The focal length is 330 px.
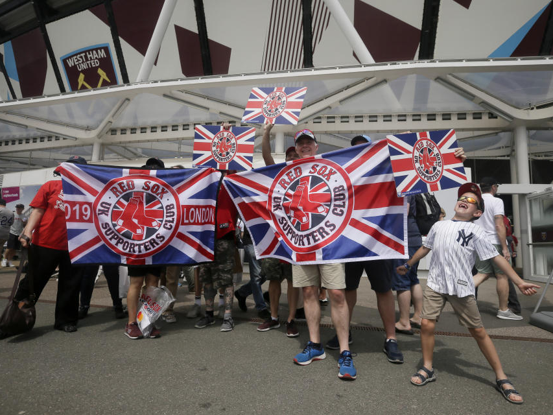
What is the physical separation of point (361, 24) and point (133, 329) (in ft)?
52.3

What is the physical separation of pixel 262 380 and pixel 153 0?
19333 millimetres

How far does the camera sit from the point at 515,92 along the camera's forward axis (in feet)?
43.5

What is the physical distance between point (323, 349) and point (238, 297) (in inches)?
75.3

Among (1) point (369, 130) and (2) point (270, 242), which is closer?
(2) point (270, 242)

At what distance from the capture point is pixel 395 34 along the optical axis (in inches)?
585

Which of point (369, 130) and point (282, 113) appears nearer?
point (282, 113)

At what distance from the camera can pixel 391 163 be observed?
308cm

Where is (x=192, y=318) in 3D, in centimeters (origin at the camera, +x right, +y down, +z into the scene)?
(-111, 147, 436)

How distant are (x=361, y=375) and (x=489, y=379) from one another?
3.25 ft

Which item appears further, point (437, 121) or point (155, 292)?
point (437, 121)

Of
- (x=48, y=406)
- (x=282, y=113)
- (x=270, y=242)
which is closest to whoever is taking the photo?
(x=48, y=406)

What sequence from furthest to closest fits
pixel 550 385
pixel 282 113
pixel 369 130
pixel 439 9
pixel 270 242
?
pixel 369 130 → pixel 439 9 → pixel 282 113 → pixel 270 242 → pixel 550 385

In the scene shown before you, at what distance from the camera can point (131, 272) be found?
3.71m

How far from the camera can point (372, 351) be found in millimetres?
3165

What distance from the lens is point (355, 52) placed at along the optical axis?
1355cm

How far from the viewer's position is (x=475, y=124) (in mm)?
15486

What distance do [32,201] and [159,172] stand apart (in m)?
1.47

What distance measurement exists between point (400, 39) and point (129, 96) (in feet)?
41.8

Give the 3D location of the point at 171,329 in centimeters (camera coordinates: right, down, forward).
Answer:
(-124, 143, 387)

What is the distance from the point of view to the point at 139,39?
17.5 metres

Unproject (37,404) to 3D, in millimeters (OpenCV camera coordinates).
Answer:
(-1505, 1238, 2069)

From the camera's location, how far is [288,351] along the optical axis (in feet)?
10.1
